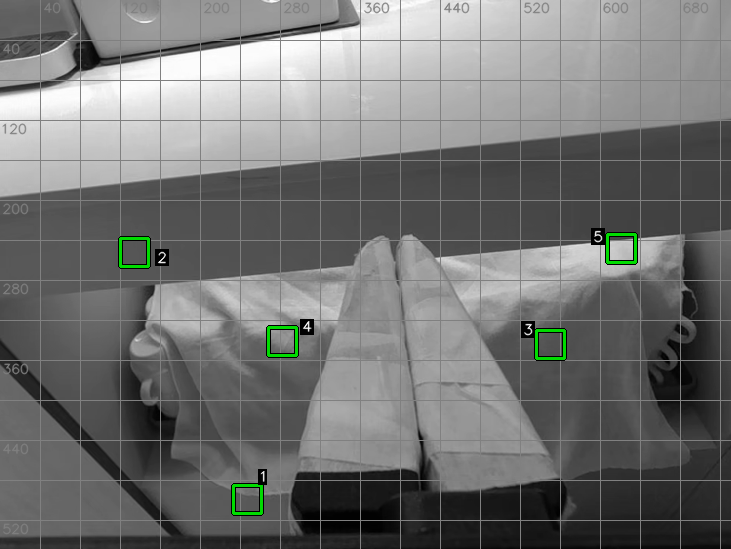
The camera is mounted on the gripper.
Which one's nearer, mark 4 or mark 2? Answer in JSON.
{"answer": "mark 2"}
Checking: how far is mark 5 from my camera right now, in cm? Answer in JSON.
{"answer_cm": 64.4}
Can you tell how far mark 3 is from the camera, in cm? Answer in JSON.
{"answer_cm": 64.0}
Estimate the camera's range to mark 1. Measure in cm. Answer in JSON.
{"answer_cm": 72.1}
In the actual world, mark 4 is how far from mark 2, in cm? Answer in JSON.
{"answer_cm": 30.4}
